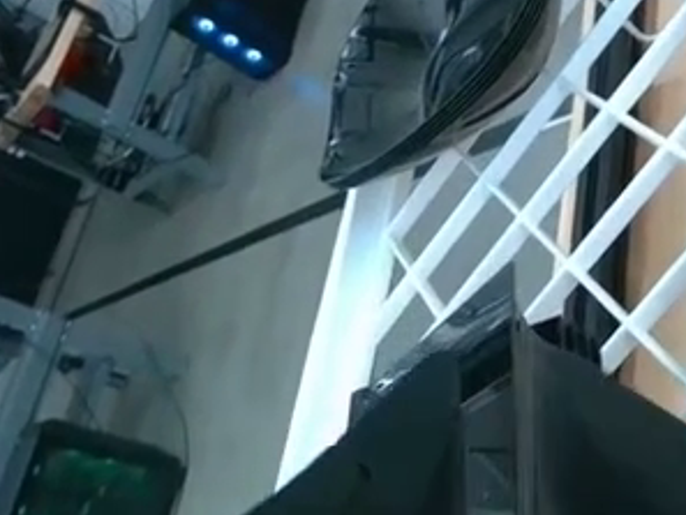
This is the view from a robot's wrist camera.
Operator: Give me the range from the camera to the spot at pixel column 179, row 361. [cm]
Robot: 287.0 centimeters
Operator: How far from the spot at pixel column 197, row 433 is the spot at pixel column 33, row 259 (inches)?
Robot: 72.1 inches
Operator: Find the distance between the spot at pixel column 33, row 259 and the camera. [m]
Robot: 3.892 meters
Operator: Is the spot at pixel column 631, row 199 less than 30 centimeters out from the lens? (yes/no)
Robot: yes
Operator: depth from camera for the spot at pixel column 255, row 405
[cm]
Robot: 225.7 centimeters
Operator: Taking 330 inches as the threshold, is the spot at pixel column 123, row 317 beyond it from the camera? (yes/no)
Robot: no
